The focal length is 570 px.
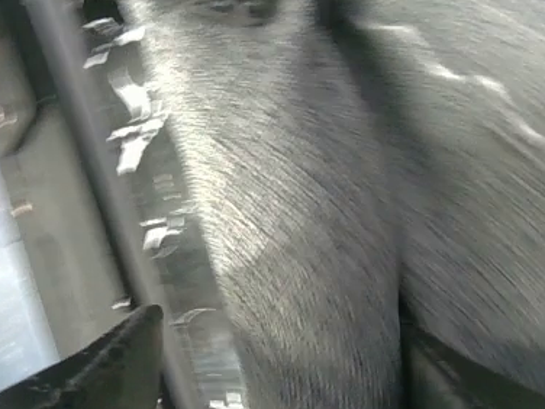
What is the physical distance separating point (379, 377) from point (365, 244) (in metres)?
0.03

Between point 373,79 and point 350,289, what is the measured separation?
49 mm

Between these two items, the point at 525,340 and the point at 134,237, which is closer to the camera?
the point at 525,340

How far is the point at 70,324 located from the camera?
12.85 inches

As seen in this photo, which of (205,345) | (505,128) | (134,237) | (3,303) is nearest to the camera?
(505,128)

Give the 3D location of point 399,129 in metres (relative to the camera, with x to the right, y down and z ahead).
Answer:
(0.029, -0.017, 0.131)

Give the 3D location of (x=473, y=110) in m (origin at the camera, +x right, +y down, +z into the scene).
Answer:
(0.042, -0.019, 0.119)

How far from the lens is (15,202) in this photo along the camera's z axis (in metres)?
0.36

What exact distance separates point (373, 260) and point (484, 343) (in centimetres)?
3.4

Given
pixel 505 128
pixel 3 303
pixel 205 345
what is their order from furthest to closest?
pixel 3 303 → pixel 205 345 → pixel 505 128

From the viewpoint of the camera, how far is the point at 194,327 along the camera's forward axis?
22.9cm

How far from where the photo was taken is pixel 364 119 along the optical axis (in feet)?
0.42

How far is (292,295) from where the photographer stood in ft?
0.38

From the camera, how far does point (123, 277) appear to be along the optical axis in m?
0.27

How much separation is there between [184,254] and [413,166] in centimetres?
11.9

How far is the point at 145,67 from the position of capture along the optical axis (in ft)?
0.72

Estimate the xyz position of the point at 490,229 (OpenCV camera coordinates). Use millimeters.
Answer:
(46, 5, 120)

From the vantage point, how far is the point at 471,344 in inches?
5.06

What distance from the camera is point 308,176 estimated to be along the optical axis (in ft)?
0.39

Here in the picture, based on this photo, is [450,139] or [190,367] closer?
[450,139]

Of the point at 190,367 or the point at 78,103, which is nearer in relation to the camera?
the point at 190,367

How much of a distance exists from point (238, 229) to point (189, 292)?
0.11 metres
